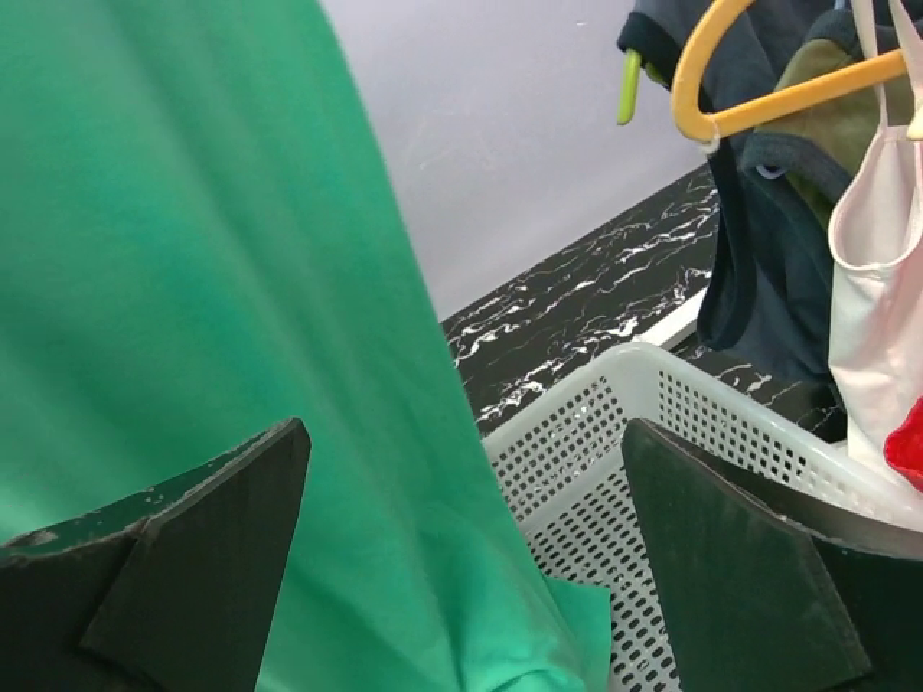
To place the white basket seen at (555,457) at the green garment seen at (209,277), the robot would have to move it horizontally to the left in the image.
toward the white basket seen at (555,457), the camera-relative depth direction for the green garment seen at (209,277): farther
In image terms, the vertical direction the white basket seen at (555,457) must move to reach the green garment seen at (209,277) is up.
